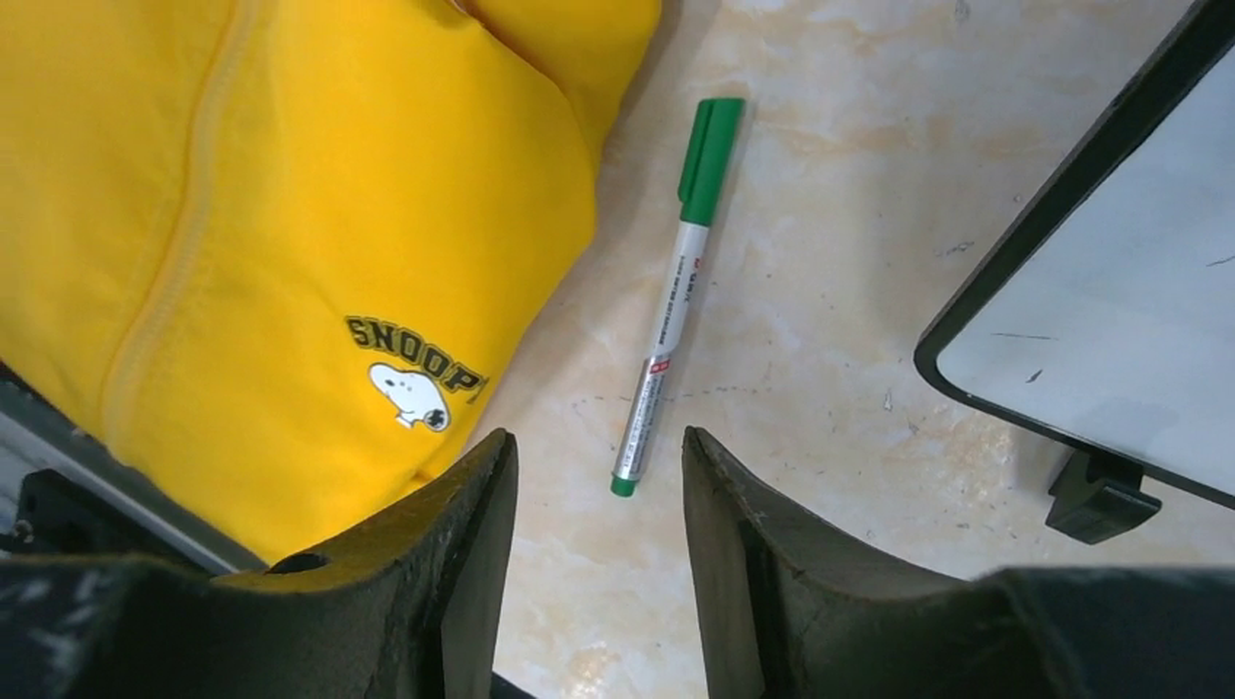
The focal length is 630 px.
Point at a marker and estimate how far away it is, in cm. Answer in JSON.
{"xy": [718, 115], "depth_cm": 19.9}
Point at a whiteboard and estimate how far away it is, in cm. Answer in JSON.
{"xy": [1095, 348], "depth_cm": 13.1}
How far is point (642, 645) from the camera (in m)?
0.247
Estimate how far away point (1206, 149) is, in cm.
8.6
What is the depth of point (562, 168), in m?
0.172
